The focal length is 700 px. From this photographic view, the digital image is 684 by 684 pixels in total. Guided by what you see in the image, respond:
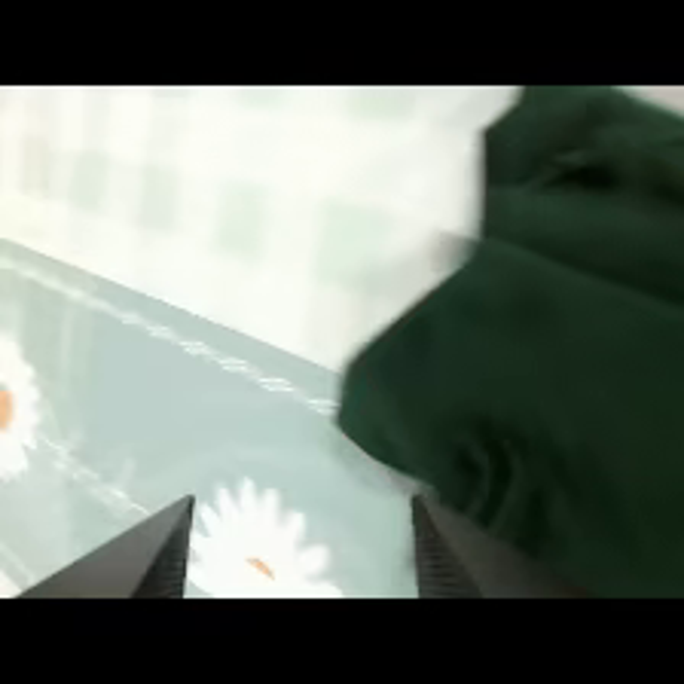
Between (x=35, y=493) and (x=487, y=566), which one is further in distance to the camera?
(x=35, y=493)

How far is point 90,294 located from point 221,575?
0.230 metres

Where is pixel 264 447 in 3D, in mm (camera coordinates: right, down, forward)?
(-18, 37, 388)

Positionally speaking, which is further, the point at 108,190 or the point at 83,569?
the point at 108,190

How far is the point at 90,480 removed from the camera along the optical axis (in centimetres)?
51.7

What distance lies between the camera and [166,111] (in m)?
0.444

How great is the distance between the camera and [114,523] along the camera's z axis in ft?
1.627

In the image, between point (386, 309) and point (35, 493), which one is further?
point (35, 493)

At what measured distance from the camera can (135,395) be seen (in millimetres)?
475

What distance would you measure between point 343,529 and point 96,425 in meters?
0.238

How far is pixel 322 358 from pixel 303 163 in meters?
0.101

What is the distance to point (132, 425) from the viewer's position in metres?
0.477

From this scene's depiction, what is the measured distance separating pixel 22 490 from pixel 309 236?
374 millimetres

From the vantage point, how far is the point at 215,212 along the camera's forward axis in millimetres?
412

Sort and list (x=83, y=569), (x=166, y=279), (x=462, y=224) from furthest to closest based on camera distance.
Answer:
(x=166, y=279)
(x=462, y=224)
(x=83, y=569)

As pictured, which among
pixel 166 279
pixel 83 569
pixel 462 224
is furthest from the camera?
pixel 166 279

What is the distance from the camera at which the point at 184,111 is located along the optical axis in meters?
0.430

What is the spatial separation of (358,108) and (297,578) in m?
0.240

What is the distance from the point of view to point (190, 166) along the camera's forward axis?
426mm

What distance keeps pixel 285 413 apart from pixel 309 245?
9.0 centimetres

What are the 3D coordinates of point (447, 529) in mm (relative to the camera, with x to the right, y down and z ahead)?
(36, 36, 168)

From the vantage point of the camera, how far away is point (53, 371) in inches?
21.82

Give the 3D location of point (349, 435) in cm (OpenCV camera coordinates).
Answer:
(2.5, 2.6, 33.4)
